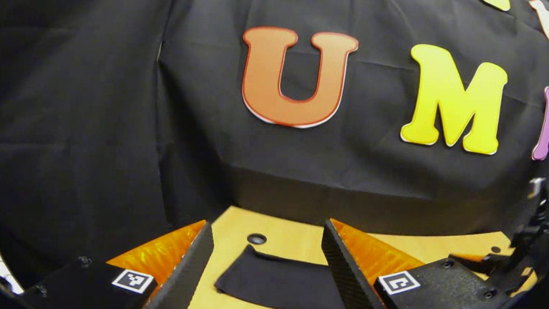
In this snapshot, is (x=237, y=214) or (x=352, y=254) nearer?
(x=352, y=254)

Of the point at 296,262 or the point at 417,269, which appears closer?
the point at 417,269

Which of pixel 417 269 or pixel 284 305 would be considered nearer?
pixel 417 269

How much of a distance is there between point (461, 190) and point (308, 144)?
480 millimetres

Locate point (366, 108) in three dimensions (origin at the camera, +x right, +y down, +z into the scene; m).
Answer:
(0.219, -0.120, 0.504)

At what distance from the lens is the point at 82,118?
16.81 inches

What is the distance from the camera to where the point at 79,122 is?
16.62 inches

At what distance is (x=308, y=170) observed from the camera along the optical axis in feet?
1.86

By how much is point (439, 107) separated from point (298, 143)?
0.38 metres

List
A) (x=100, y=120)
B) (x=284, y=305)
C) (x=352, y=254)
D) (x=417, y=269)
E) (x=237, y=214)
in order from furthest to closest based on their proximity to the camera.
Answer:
(x=237, y=214), (x=100, y=120), (x=284, y=305), (x=352, y=254), (x=417, y=269)

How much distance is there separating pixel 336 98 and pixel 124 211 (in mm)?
709

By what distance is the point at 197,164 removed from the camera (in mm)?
657

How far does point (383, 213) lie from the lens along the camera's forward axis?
0.57 m

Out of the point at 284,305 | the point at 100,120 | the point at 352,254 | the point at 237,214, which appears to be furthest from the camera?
the point at 237,214

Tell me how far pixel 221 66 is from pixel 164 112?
0.752ft

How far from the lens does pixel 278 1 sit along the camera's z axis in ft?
1.68

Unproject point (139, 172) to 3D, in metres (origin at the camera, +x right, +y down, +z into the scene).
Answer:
(-0.403, 0.069, 0.601)

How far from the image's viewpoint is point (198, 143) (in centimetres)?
61.8

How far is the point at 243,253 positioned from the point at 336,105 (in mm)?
451

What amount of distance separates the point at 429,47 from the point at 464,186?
44.4 cm

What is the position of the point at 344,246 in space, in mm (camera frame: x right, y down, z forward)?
(36, 55, 108)

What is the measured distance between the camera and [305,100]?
532 millimetres

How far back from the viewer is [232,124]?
57.6 cm
